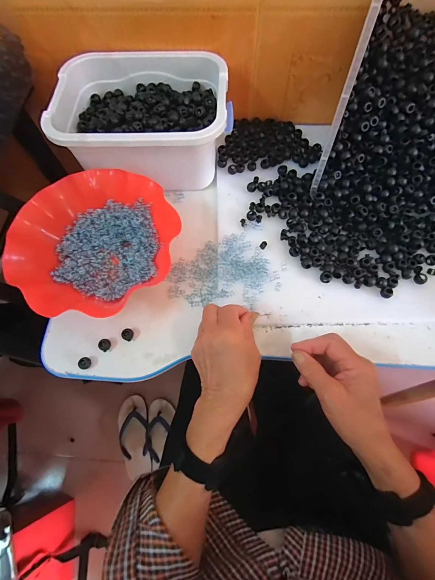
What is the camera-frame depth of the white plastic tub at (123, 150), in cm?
45.2
